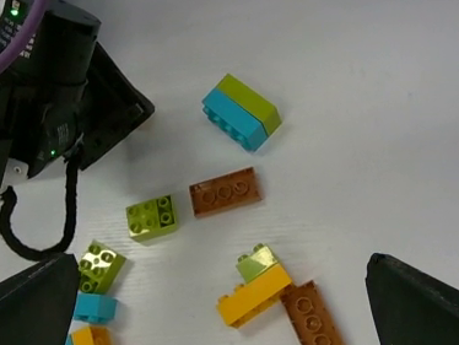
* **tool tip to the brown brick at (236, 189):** 297 millimeters
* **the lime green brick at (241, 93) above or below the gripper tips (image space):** above
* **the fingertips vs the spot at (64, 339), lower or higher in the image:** higher
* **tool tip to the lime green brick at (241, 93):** 322 millimeters
